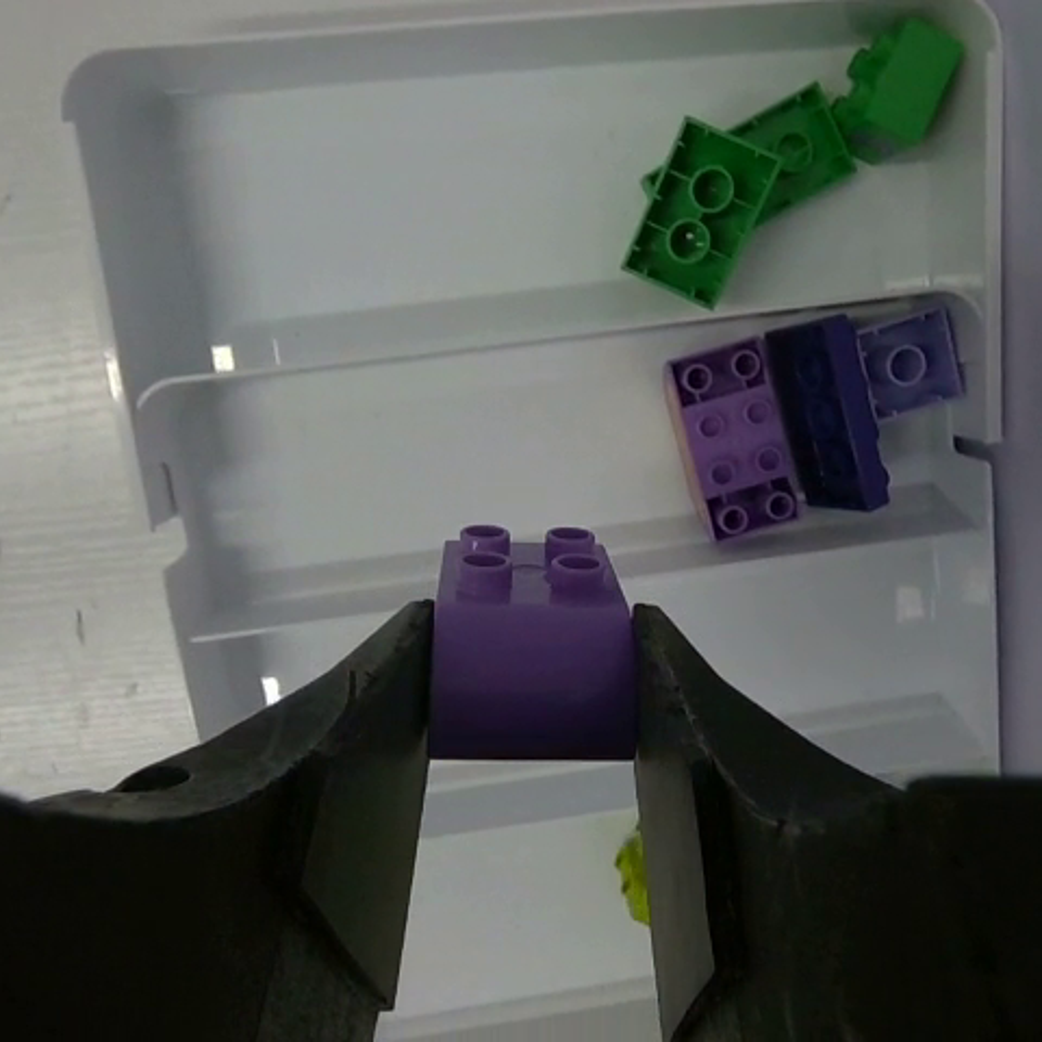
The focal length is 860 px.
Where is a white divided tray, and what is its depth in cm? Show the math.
Pixel: (385, 337)
Edge pixels: (113, 389), (997, 389)
Span in the image = 997 - 113 = 884 px
Actual span ≈ 26.5 cm
Depth = focal length × actual span / span in the image = 860 × 26.5 / 884 = 25.8 cm
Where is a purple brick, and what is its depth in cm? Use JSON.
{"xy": [535, 634], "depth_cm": 13.3}
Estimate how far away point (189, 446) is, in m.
0.285
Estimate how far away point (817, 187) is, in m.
0.274
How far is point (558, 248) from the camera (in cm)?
28.4
